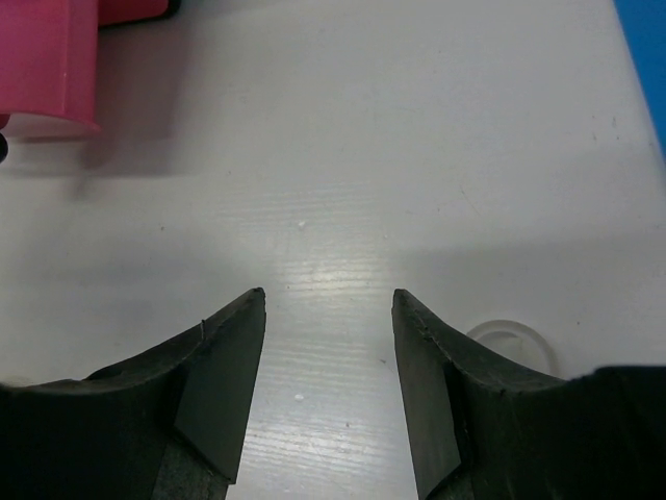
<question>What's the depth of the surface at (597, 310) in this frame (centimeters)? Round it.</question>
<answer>21 cm</answer>
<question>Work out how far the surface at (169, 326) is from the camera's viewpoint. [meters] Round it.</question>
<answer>0.28 m</answer>
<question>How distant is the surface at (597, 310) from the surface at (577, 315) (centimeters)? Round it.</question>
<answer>1 cm</answer>
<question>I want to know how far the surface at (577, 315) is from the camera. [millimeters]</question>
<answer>215 mm</answer>
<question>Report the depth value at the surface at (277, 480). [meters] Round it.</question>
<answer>0.24 m</answer>
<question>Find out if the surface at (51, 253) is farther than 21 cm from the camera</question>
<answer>yes</answer>
